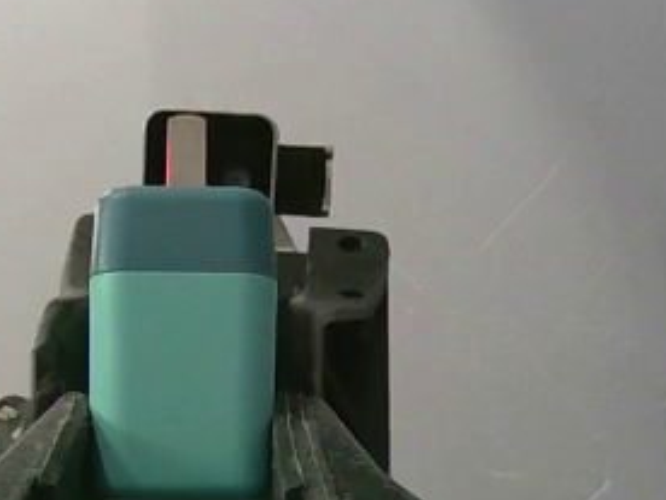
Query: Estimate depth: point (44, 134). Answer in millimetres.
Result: 750 mm
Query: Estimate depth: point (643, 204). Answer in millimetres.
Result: 772 mm
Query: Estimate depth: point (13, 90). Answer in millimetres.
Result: 752 mm
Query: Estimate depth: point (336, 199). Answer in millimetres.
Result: 759 mm
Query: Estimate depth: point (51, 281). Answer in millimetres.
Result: 740 mm
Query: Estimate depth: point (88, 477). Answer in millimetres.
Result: 107 mm
